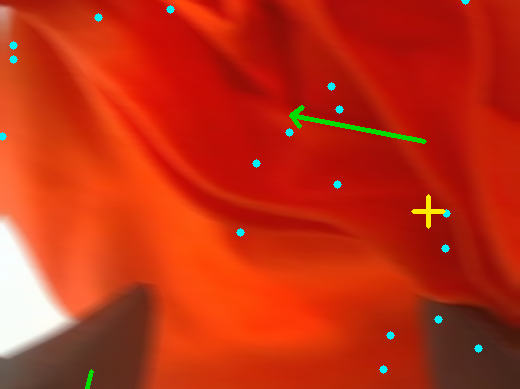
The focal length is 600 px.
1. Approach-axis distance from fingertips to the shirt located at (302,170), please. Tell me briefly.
Close to 3.0 centimeters.
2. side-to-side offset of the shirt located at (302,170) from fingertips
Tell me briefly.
Close to 0.5 centimeters to the right.
